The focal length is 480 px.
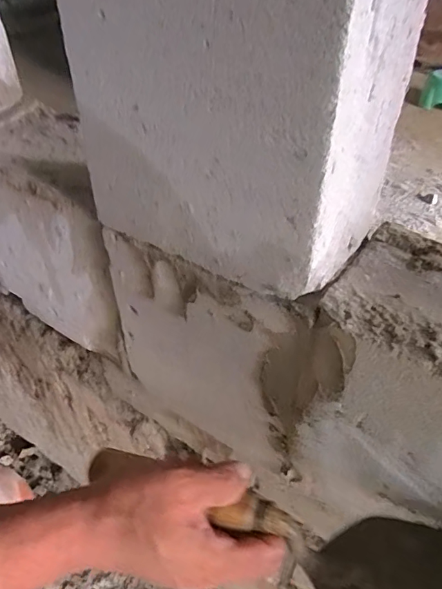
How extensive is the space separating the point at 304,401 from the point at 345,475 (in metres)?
0.071

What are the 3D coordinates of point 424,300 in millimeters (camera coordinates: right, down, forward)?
(119, 6, 291)

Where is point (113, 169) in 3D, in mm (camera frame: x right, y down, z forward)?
(-71, -79, 316)

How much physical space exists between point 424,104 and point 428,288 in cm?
241.2

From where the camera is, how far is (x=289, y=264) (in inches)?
10.83

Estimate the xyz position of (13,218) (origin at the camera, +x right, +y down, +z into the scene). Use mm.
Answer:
(-196, -69, 449)

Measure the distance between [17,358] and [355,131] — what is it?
23.84 inches

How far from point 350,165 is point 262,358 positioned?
0.142 metres

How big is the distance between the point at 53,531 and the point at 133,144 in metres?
0.230

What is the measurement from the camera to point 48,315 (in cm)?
53.3

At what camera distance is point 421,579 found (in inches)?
11.07

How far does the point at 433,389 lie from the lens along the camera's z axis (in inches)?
10.17

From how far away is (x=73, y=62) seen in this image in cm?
28.5

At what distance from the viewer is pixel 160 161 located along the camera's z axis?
289 mm

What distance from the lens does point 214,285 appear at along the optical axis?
1.049 feet

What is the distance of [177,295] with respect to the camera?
35.3 centimetres

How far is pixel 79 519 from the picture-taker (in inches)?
10.35
